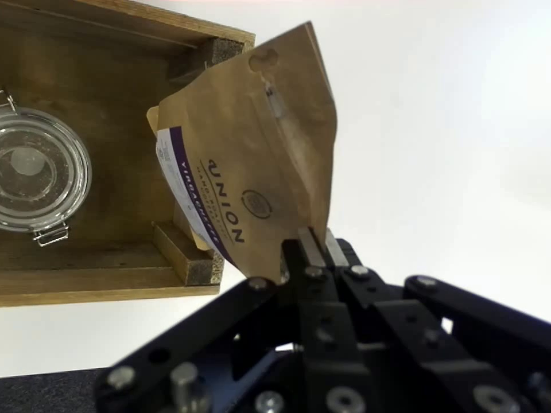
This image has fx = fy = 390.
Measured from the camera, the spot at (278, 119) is 15.9 cm away.
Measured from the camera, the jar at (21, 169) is 27.5 cm away.
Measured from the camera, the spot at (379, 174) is 59.0 cm away.
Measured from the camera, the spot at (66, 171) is 29.1 cm away.
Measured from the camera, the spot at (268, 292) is 11.7 cm away.
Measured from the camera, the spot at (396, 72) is 56.9 cm away.
